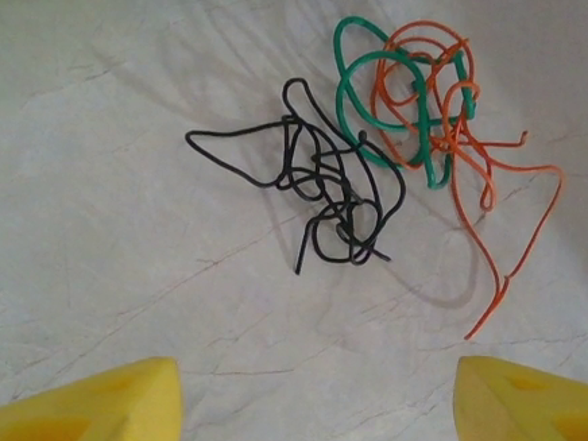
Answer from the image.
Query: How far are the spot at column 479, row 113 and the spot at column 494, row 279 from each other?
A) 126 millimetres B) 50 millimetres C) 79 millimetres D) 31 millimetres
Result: C
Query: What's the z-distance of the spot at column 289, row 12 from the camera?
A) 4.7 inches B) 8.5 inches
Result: B
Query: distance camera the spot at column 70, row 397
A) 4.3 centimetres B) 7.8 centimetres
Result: B
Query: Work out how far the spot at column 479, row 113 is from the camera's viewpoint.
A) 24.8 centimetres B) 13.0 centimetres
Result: A
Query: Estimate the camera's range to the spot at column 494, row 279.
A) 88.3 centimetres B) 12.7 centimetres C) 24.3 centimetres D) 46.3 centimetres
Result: C
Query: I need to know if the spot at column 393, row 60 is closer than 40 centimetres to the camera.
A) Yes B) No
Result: A
